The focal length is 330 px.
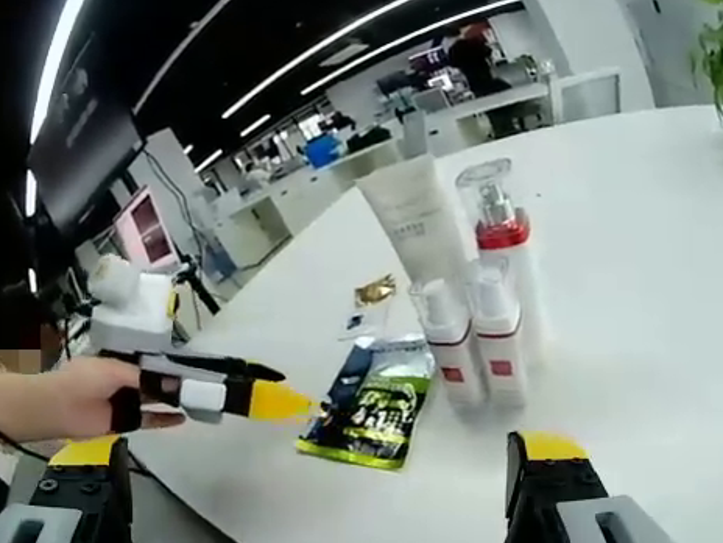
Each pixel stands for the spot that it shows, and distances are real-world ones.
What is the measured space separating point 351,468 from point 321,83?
6273 mm

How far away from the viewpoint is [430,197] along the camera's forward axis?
0.725ft

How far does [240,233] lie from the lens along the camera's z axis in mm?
3770

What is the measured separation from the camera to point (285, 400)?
0.730 feet

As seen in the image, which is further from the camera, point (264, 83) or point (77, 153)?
point (264, 83)

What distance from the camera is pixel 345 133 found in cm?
306.9

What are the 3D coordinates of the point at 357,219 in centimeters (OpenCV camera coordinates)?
(-0.9, -14.2, 88.9)

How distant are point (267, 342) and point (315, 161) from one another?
271.6cm

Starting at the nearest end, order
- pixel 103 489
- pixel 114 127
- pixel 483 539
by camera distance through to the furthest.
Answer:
pixel 103 489 → pixel 483 539 → pixel 114 127

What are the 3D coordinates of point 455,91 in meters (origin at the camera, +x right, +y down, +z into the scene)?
(1.541, -2.793, 4.457)

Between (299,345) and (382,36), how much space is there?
242.17 inches

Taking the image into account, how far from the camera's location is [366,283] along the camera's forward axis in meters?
0.533

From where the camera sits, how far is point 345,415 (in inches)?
11.55

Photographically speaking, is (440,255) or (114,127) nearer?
(440,255)

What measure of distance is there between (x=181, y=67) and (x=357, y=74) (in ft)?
10.588

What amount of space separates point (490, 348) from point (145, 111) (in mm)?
5024

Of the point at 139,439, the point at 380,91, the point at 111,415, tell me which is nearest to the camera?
the point at 111,415

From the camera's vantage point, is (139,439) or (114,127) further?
(114,127)

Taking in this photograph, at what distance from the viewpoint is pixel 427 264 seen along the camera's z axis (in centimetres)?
24.2

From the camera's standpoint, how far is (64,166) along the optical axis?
61.6cm

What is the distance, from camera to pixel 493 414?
0.758 feet

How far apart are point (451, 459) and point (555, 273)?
24.2 cm

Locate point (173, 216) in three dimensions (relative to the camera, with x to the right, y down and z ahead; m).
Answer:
(-2.508, -0.797, 3.913)
